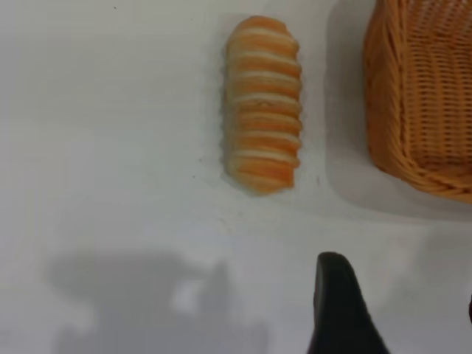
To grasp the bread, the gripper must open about 60 mm.
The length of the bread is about 147 mm.
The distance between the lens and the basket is 427 mm.
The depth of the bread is 354 mm.
